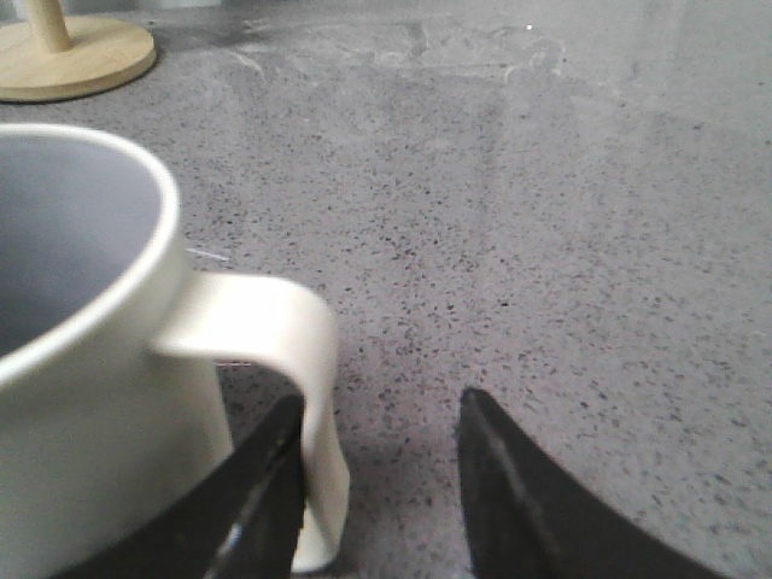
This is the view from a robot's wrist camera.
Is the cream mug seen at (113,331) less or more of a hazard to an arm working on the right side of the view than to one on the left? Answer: less
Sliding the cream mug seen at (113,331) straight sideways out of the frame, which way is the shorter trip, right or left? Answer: left
